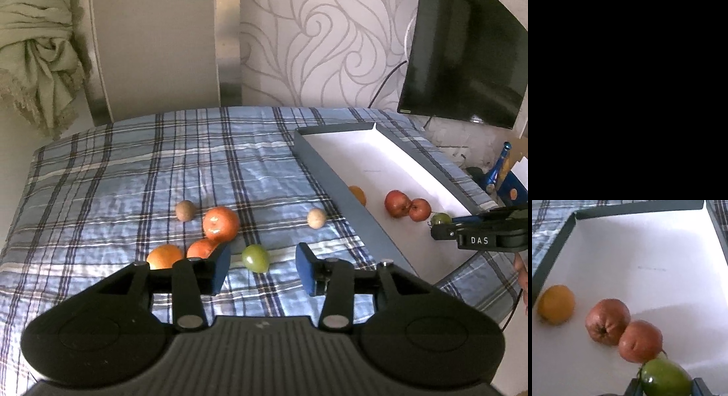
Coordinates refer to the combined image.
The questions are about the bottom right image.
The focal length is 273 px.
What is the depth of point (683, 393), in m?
0.140
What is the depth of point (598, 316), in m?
0.195
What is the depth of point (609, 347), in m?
0.210
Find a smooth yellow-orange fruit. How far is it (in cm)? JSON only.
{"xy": [556, 305], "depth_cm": 21.9}
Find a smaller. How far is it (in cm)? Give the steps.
Pixel: (640, 340)
Endpoints: (630, 362), (652, 324)
Apparent size = sqrt((652 - 630)^2 + (362 - 324)^2) = 44 px
Actual size: about 3.0 cm
Distance = focal length * actual size / apparent size = 273 * 3.0 / 44 = 18.6 cm
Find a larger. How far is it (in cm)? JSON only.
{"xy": [607, 321], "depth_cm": 19.4}
